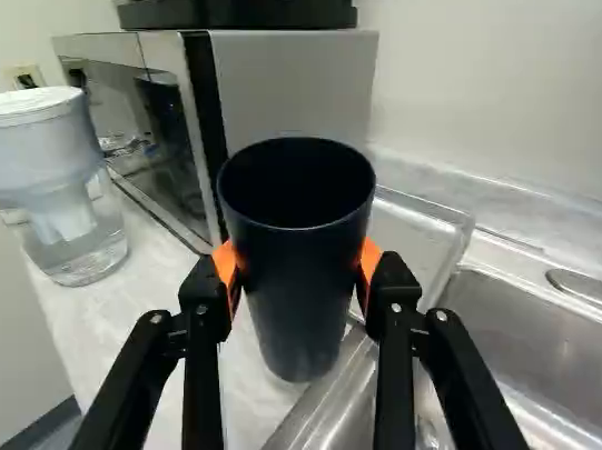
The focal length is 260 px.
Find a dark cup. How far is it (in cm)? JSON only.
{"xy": [302, 295], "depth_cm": 12.3}
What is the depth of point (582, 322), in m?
0.344
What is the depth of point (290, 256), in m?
0.107
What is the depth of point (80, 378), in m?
0.284
